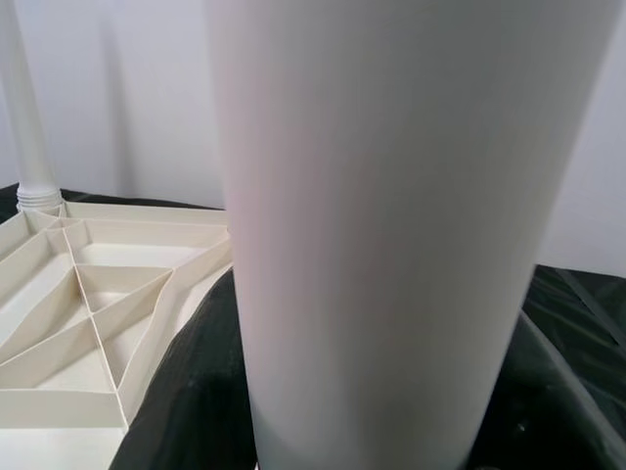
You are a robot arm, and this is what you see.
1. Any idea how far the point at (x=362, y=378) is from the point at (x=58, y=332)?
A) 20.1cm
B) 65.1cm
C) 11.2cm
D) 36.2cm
D
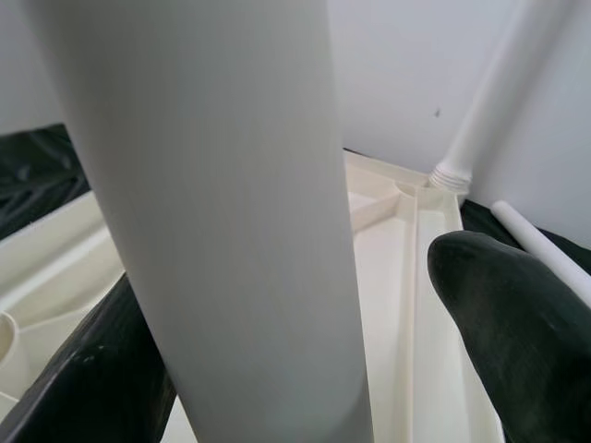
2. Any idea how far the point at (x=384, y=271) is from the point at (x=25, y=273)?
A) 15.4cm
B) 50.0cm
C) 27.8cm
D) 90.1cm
C
